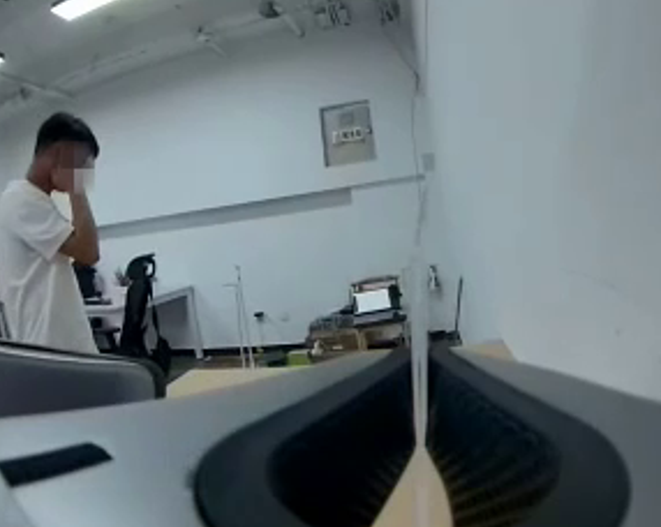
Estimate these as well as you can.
farther from camera: pixel [308, 132] or pixel [486, 384]? Pixel [308, 132]
Guess how far pixel [264, 257] is from the lens. I need it in feet. 11.1 ft
How far does the camera sit from pixel [525, 220] (feet)? 1.7 ft
Does the camera see pixel [435, 225] at a greater distance than pixel [112, 278]? Answer yes or no. No
Range to pixel [641, 313] (feet)? 0.7 ft
